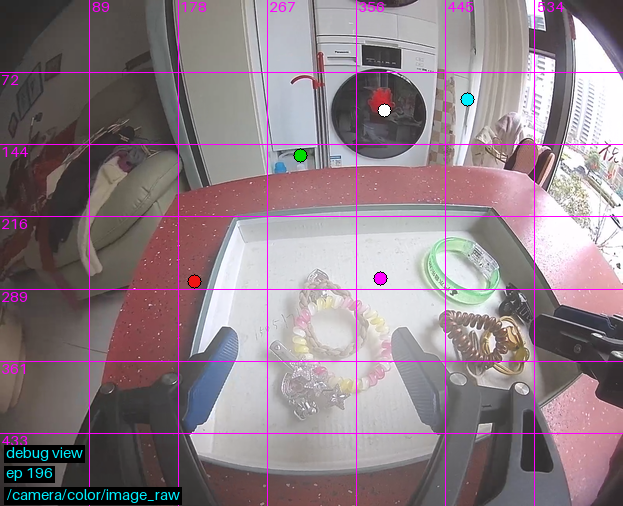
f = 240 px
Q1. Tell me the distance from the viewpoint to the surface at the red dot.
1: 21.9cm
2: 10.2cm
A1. 1

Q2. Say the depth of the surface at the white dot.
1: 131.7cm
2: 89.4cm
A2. 2

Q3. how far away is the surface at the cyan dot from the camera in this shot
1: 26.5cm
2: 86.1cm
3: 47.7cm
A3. 2

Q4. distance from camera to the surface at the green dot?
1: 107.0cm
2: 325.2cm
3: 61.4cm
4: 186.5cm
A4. 1

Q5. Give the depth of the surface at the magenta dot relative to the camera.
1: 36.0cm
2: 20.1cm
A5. 2

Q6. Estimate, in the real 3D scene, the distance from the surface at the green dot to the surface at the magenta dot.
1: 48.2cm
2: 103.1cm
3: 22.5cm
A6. 2

